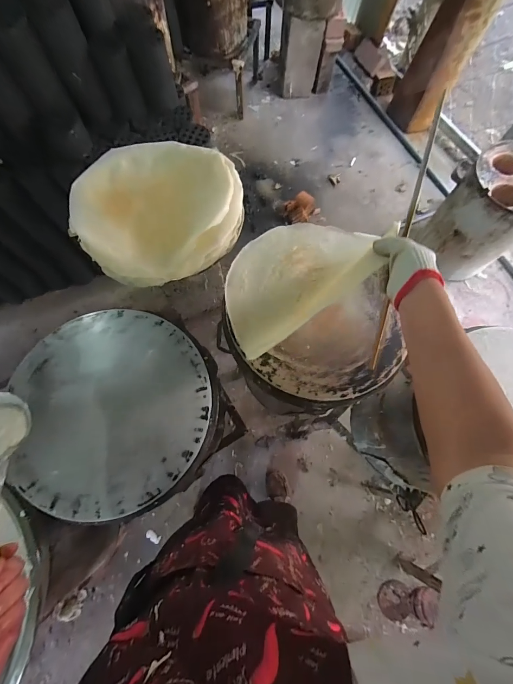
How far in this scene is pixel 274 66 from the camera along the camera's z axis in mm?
2112

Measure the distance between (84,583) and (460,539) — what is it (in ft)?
4.797

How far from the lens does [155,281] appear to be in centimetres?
67.4

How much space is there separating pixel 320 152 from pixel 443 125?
3.147ft

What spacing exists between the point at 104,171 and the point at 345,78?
2231mm

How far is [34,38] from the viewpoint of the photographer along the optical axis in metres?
0.769

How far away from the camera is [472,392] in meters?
0.305

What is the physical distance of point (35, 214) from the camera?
1.078 m

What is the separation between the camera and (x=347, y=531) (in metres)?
1.257

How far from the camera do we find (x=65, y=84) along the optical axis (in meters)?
0.844

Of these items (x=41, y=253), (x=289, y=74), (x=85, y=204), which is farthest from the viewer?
(x=289, y=74)

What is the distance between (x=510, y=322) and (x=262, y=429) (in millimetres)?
1388

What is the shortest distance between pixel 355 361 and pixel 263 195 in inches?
58.95

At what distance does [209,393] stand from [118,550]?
1.034 m

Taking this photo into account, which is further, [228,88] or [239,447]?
[228,88]

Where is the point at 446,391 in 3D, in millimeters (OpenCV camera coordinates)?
(199, 51, 317)

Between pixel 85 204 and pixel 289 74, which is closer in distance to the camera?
pixel 85 204

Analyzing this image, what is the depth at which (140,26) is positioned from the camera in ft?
2.774

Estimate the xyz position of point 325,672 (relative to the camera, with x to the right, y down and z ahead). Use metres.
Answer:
(0.049, 0.234, 0.214)

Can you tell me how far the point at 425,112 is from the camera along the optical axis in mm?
1783

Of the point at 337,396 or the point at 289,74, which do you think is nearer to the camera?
the point at 337,396

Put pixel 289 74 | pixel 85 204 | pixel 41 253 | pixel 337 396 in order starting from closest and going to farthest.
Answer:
pixel 337 396, pixel 85 204, pixel 41 253, pixel 289 74

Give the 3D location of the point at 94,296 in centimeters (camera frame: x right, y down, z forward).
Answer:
(-78.9, -22.3, 146.8)
